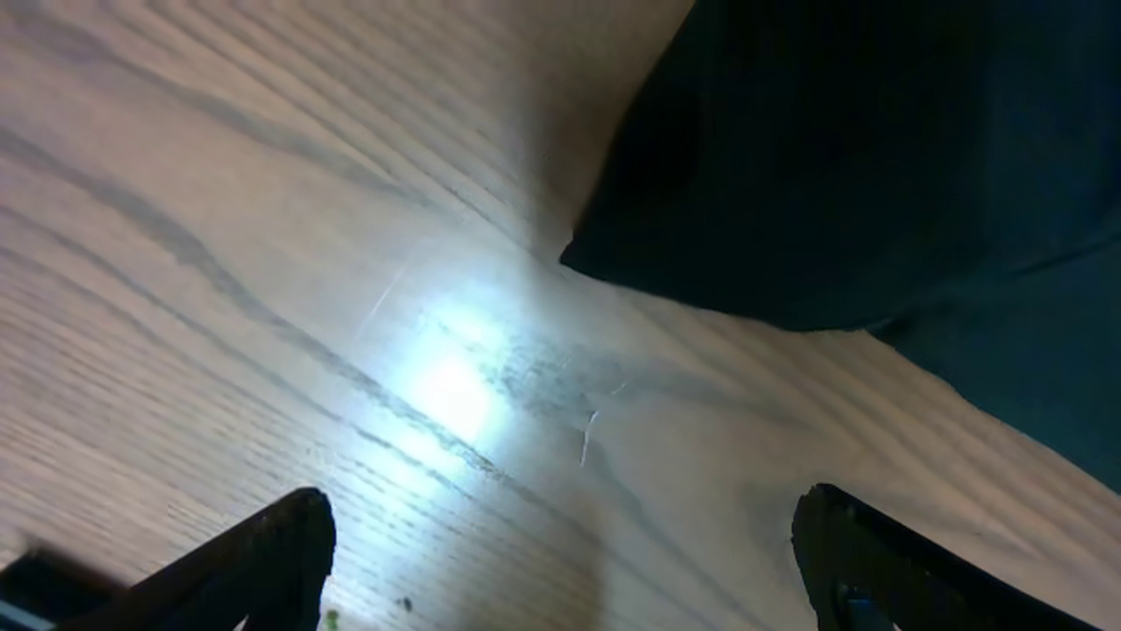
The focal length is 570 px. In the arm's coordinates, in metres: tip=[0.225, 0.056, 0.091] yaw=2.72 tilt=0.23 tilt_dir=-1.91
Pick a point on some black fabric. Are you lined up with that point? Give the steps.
Black fabric: at (862, 177)
Spot straight below the gripper: (568, 345)
Error right in the image ≈ 0.092 m
Error up in the image ≈ 0.057 m
Image right, in the arm's axes = (cos(yaw), sin(yaw)) = (cos(2.72), sin(2.72)) = (-0.912, 0.409)
Image up, in the arm's axes = (-sin(yaw), cos(yaw)) = (-0.409, -0.912)
Move = error right × image right + error up × image up = 0.092 × (-0.912, 0.409) + 0.057 × (-0.409, -0.912) = (-0.107, -0.014) m
Goal = tip + move = (0.225, 0.056) + (-0.107, -0.014) = (0.118, 0.042) m
Distance to move = √((-0.107)² + (-0.014)²) = 0.108 m
Lined up (within 0.02 m)? 0.108 ≥ 0.02, so no
